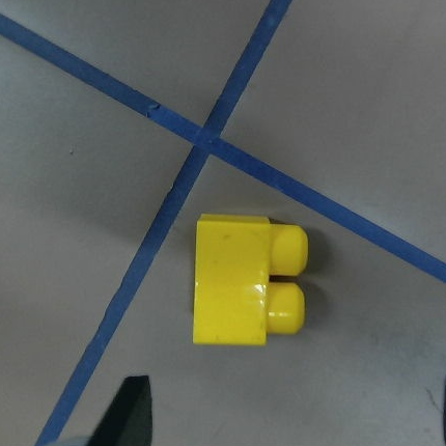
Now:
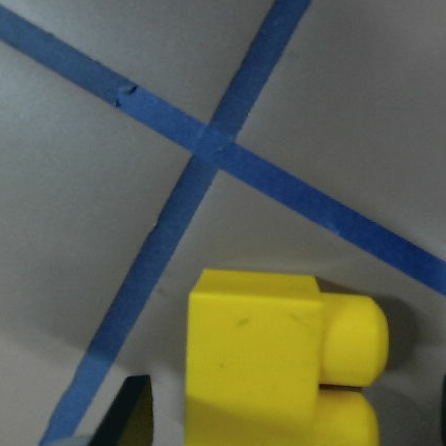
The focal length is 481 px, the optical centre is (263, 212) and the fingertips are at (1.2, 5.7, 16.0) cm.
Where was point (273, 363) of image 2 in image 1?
[243, 259]
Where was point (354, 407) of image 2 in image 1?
[290, 288]
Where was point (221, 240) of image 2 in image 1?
[211, 196]
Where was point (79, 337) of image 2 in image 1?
[131, 245]
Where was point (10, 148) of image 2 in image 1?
[82, 143]
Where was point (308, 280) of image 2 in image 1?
[263, 218]
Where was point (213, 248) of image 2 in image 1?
[206, 201]
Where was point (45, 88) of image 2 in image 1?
[103, 106]
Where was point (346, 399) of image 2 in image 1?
[286, 284]
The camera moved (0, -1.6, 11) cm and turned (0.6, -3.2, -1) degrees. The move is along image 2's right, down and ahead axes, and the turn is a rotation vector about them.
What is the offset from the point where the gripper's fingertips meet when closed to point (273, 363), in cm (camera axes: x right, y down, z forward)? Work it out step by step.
In image 1: (243, 259)
Lens distortion: small
Without the rotation = (243, 259) rotated by (-0.6, 3.2, 1) degrees = (269, 264)
Parallax in y = 264 − 363 = -99 px
Pixels from centre = 264 − 212 = 52 px
Depth = (focal length × move down − pixels from centre × move ahead) ÷ parallax = (481 × (-1.6) − 52 × 11) ÷ (-99) = (-769.6 − 572) ÷ (-99) = -1341.6 ÷ (-99) = 13.6 cm
Right of the camera = (x − centre x) × depth ÷ focal length = (273 − 263) × 13.6 ÷ 481 = 0.3 cm
Down from the camera = (y − centre y) × depth ÷ focal length = (363 − 212) × 13.6 ÷ 481 = 4.3 cm
Offset = (right, down, depth) − fingertips = (0.3, 4.3, 13.6) − (1.2, 5.7, 16.0) = (-0.9, -1.4, -2.4) cm
If I closed now, would that point be between the fingertips? maybe
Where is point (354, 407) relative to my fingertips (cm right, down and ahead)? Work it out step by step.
In image 1: (290, 288)
Lens distortion: small
Without the rotation = (290, 288) rotated by (-0.6, 3.2, 1) degrees = (316, 294)
Parallax in y = 294 − 407 = -113 px
Pixels from centre = 294 − 212 = 82 px
Depth = (focal length × move down − pixels from centre × move ahead) ÷ parallax = (481 × (-1.6) − 82 × 11) ÷ (-113) = (-769.6 − 902) ÷ (-113) = -1671.6 ÷ (-113) = 14.8 cm
Right of the camera = (x − centre x) × depth ÷ focal length = (354 − 263) × 14.8 ÷ 481 = 2.8 cm
Down from the camera = (y − centre y) × depth ÷ focal length = (407 − 212) × 14.8 ÷ 481 = 6.0 cm
Offset = (right, down, depth) − fingertips = (2.8, 6.0, 14.8) − (1.2, 5.7, 16.0) = (1.6, 0.3, -1.2) cm
If I closed now, would that point be between the fingertips? yes
